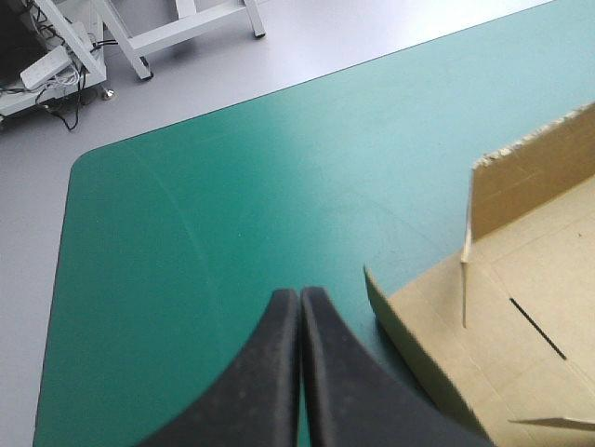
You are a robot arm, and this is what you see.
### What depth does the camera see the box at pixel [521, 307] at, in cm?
41 cm

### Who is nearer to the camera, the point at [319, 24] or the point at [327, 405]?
the point at [327, 405]

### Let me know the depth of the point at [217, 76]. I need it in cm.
218 cm

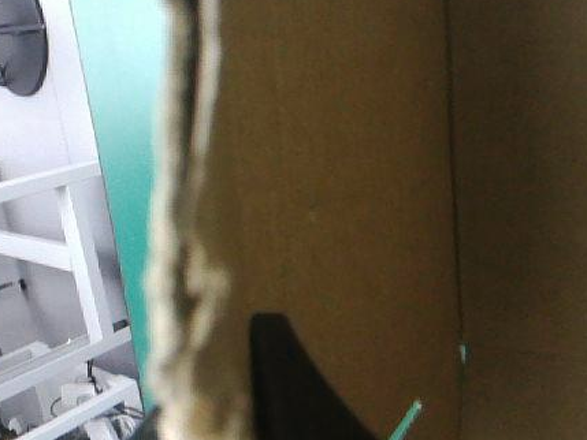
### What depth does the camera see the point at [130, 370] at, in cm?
257 cm

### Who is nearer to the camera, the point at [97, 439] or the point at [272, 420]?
the point at [272, 420]

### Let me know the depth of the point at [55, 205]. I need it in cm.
260 cm

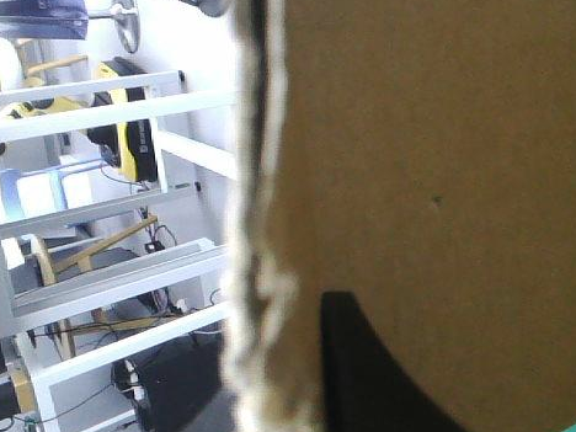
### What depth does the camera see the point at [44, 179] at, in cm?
373 cm

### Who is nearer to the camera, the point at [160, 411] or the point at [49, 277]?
the point at [160, 411]

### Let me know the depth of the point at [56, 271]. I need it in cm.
352 cm

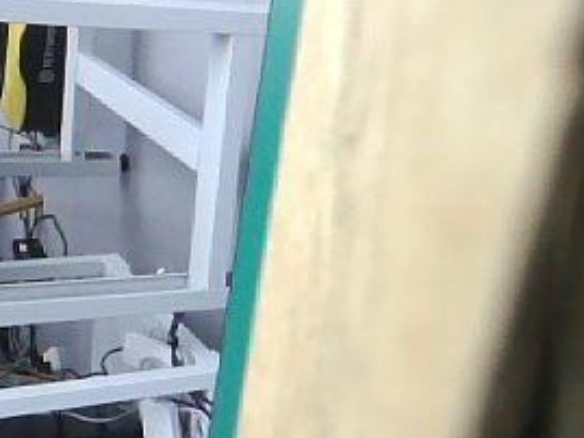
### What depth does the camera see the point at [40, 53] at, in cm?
330 cm

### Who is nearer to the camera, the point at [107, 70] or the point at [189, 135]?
the point at [189, 135]

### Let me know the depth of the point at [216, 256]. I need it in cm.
248 cm

